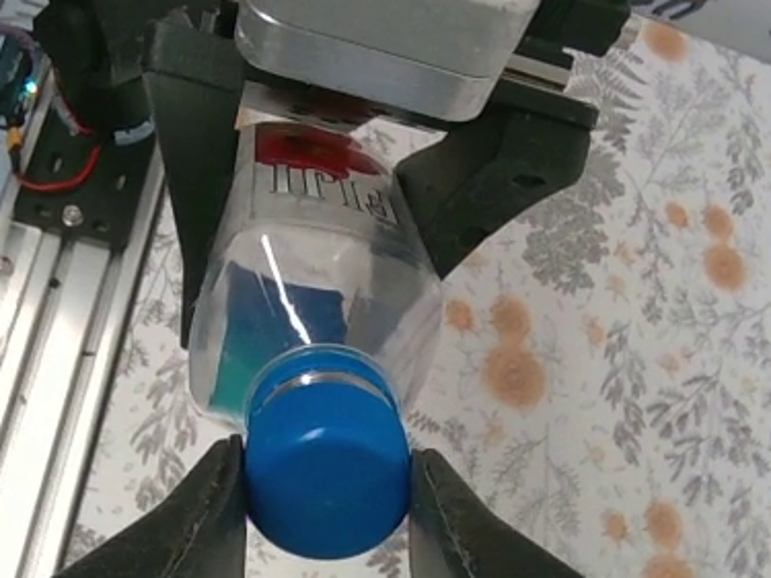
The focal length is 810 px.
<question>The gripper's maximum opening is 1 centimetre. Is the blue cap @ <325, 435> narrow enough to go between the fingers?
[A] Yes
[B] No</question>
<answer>B</answer>
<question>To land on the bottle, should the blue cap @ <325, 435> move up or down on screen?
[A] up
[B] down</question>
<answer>A</answer>
